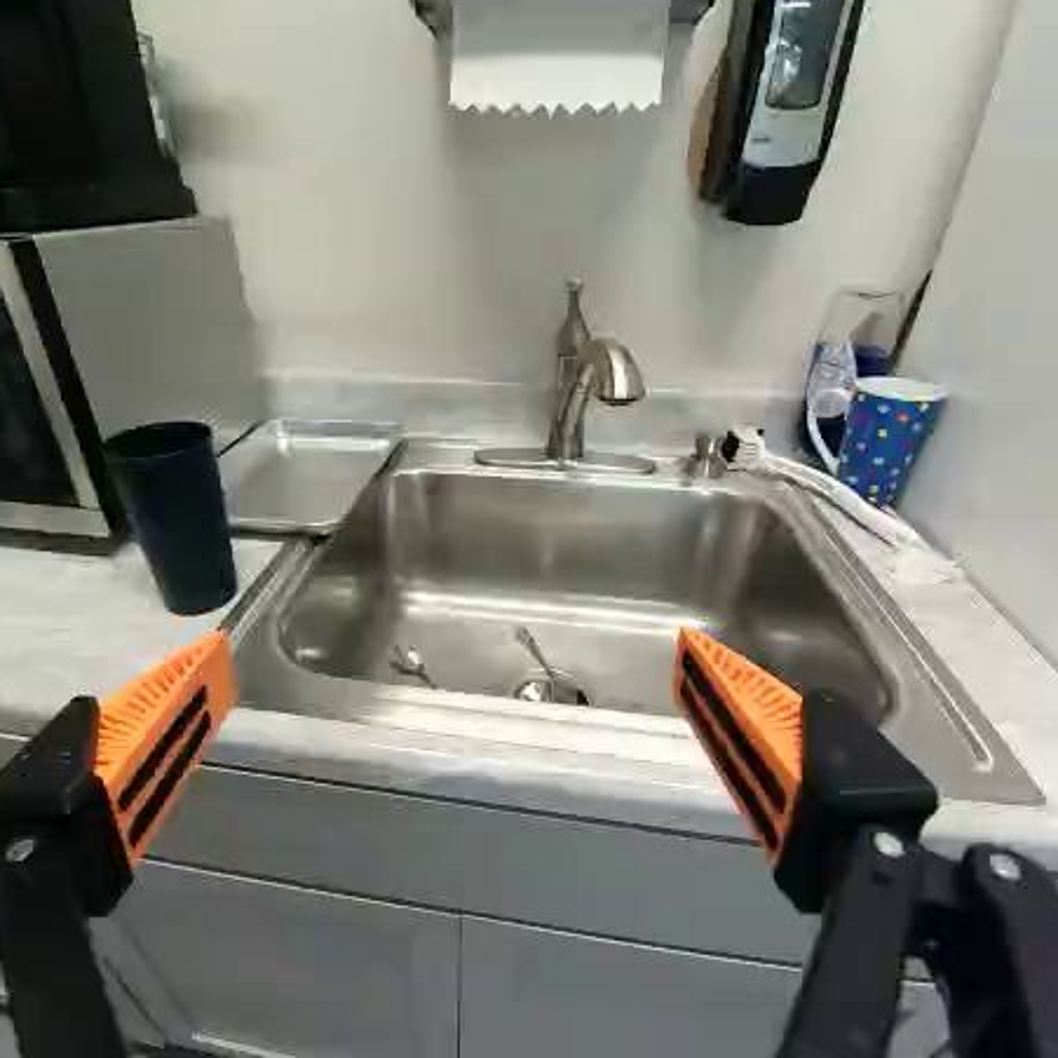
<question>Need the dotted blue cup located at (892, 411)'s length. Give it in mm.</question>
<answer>Maybe 144 mm.</answer>
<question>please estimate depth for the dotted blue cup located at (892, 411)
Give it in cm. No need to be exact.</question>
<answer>The dotted blue cup located at (892, 411) sits about 64 cm away.</answer>
